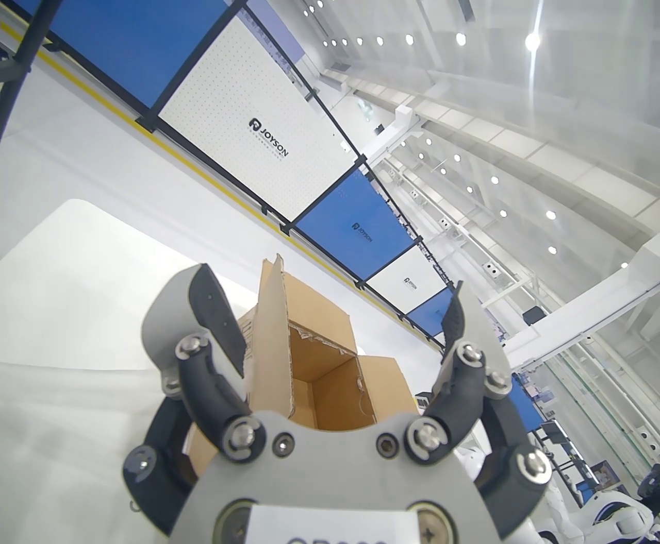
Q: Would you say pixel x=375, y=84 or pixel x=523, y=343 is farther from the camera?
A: pixel x=375, y=84
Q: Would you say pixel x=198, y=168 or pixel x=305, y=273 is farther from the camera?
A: pixel x=305, y=273
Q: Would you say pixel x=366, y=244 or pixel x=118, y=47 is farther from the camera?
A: pixel x=366, y=244
